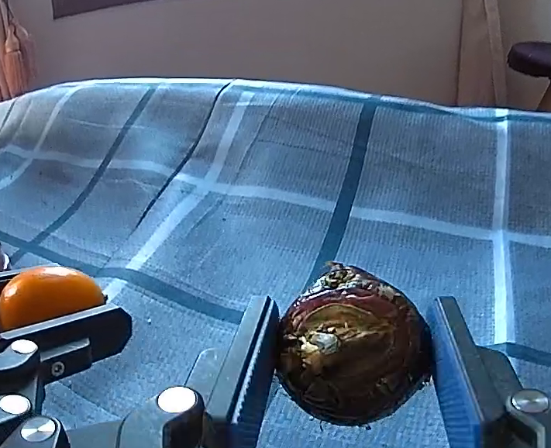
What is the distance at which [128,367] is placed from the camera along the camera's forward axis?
0.21 meters

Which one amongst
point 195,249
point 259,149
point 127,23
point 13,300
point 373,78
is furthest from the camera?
point 373,78

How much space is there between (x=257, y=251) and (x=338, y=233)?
51mm

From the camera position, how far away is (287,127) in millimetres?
358

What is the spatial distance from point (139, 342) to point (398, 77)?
192.6cm

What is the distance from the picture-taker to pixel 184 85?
1.375 feet

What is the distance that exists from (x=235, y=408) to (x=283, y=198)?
0.802 feet

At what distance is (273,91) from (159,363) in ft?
0.81

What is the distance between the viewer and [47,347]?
0.14 m

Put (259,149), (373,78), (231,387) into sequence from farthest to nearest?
(373,78) > (259,149) > (231,387)

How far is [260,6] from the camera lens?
1388mm

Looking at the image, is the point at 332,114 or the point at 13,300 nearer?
the point at 13,300

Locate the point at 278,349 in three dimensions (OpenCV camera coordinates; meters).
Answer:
(0.000, 0.030, 0.113)

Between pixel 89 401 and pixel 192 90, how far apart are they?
293 mm

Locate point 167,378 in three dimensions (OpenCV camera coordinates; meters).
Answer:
(-0.052, 0.072, 0.210)

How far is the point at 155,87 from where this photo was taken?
16.82 inches

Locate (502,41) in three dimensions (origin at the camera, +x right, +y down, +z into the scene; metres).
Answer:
(1.172, -0.955, 2.155)

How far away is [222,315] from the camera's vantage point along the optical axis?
24.8 cm

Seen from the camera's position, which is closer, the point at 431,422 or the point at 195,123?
the point at 431,422

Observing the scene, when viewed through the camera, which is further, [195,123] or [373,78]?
[373,78]

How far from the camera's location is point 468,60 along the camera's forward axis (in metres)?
2.09

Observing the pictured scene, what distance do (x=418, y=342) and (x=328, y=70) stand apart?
1.67 m

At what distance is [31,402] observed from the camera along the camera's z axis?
10.5 cm
